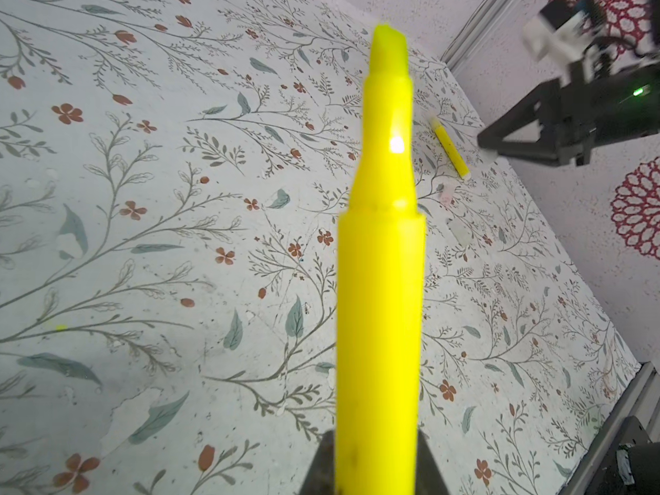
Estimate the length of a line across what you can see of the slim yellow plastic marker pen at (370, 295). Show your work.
True size: about 1.4 cm
Opposite edges: (337, 294), (422, 297)
Apparent size = sqrt((422 - 337)^2 + (297 - 294)^2) = 85 px
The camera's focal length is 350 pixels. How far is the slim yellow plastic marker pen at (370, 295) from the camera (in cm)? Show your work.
Distance = focal length * true size / apparent size = 350 * 1.4 / 85 = 5.8 cm
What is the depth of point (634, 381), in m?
0.56
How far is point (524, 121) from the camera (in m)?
0.36
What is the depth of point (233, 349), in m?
0.23
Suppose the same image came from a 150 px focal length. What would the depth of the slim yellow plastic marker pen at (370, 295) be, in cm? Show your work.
Distance = focal length * true size / apparent size = 150 * 1.4 / 85 = 2.5 cm
